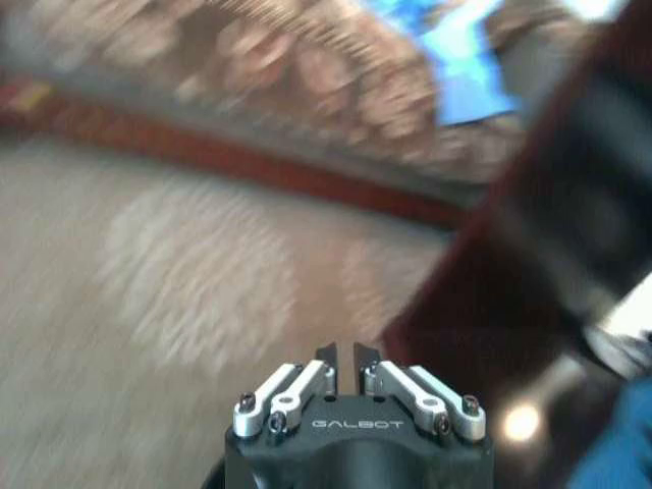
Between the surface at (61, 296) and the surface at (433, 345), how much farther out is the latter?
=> 24.0 cm
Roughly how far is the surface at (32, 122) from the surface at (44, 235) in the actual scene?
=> 16.8 cm
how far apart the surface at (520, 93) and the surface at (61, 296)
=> 135.1 cm
